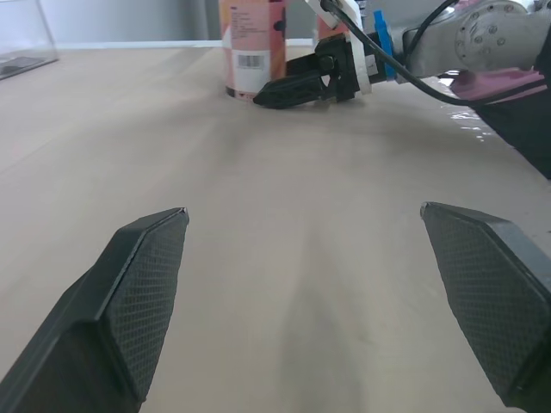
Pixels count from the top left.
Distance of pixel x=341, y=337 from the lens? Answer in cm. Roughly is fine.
14
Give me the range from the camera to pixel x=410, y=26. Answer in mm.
319
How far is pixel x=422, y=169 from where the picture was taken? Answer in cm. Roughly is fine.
27
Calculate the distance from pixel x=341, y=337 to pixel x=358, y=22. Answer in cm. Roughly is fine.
28
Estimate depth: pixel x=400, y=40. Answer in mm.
321
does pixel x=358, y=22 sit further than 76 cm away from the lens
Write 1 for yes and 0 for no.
0
